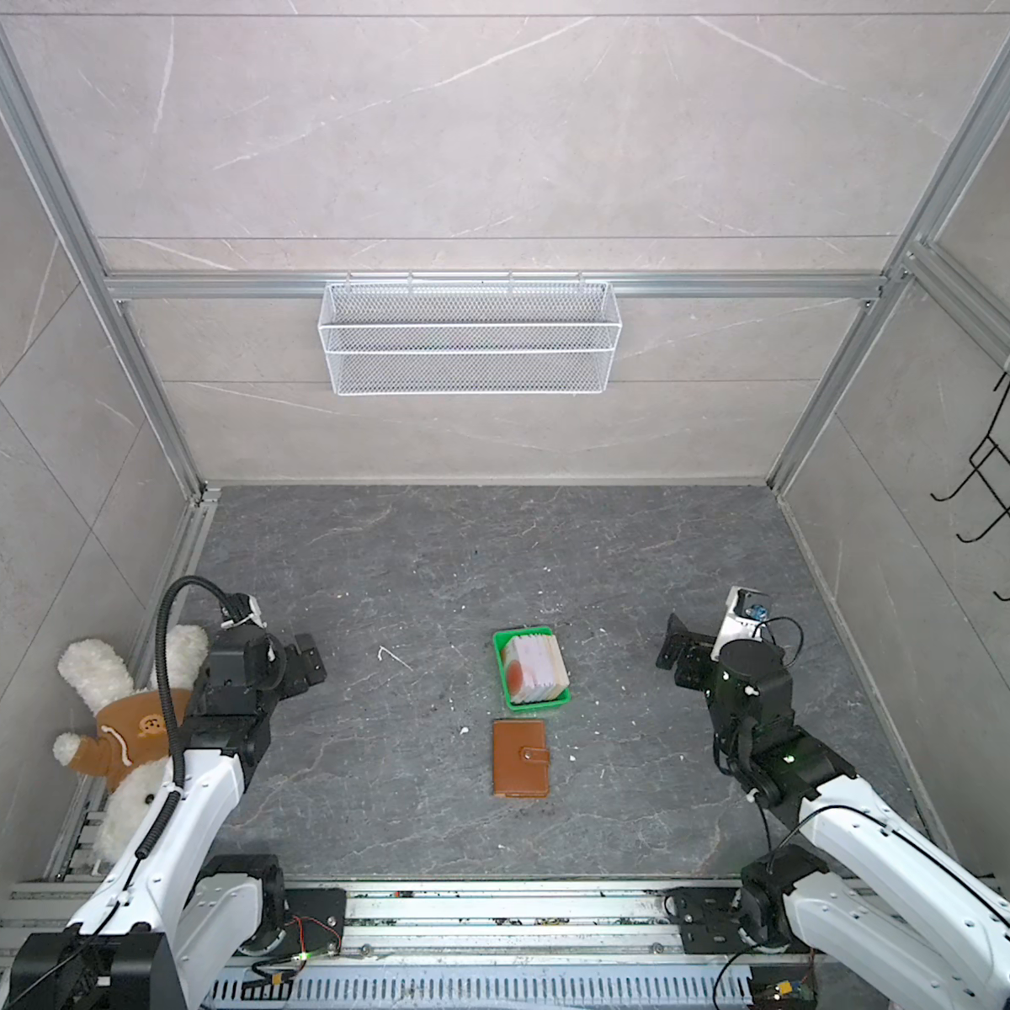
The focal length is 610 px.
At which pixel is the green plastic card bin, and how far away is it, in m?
(500, 638), 0.976 m
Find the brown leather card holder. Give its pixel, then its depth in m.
(520, 756), 0.864 m
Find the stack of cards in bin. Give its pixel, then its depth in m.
(534, 665), 0.922 m
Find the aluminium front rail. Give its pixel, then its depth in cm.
(385, 922), 76.2 cm
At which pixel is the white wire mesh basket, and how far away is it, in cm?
(365, 349), 95.5 cm
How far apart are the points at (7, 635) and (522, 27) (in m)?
0.95
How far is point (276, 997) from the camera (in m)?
0.73
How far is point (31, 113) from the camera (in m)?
0.76
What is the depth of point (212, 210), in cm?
86.5
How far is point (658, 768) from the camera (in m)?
0.88
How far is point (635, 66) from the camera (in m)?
0.74
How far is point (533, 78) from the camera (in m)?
0.74
